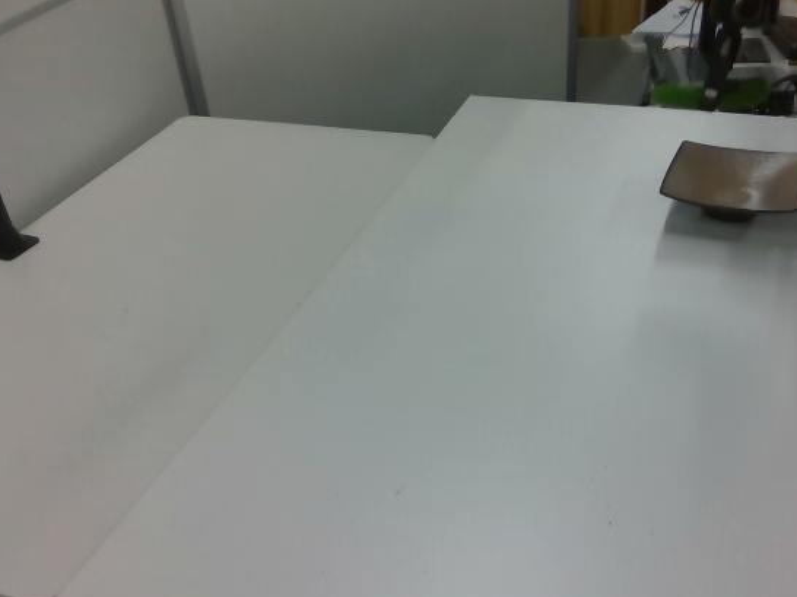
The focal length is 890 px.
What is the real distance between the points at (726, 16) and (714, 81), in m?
0.086
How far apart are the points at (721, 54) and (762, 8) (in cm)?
7.9
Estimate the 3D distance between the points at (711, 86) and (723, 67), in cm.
3.8
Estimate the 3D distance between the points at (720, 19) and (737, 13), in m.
0.024
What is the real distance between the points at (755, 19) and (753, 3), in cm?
2.4
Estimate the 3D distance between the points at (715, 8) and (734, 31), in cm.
4.1
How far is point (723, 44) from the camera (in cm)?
121.7
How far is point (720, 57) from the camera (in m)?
1.208
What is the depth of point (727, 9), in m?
1.198
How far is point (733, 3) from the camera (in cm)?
119.1
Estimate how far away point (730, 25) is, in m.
1.207
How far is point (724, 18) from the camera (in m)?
1.206
